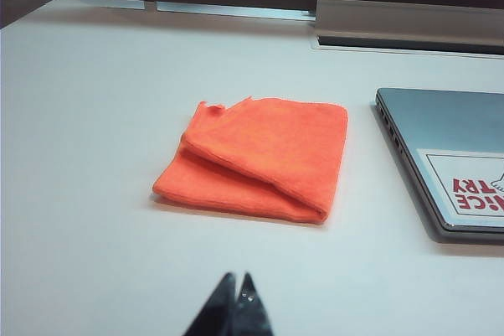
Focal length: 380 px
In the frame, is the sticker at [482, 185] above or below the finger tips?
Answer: above
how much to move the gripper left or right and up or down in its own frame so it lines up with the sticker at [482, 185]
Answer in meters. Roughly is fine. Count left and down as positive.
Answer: (-0.18, 0.11)
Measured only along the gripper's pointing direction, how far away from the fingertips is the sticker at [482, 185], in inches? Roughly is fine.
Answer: 8
